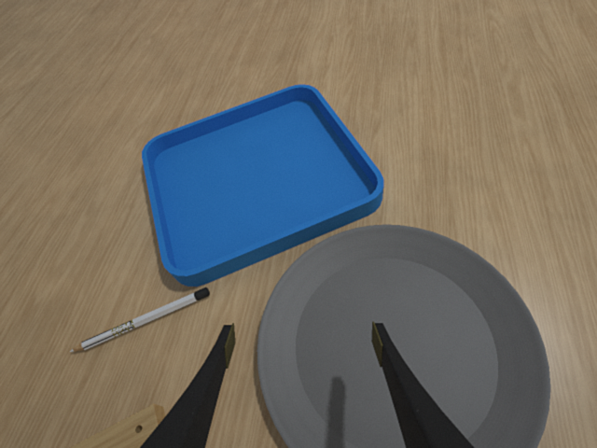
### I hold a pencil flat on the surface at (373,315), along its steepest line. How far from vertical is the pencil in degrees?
about 90°

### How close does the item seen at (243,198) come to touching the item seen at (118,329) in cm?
about 0.5cm

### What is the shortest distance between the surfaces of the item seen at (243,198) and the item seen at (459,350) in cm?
about 1.1cm

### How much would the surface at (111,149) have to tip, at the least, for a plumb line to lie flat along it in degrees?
about 90°

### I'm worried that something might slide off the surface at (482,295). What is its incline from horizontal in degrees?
about 22°

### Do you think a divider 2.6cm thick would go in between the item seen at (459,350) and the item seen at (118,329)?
yes

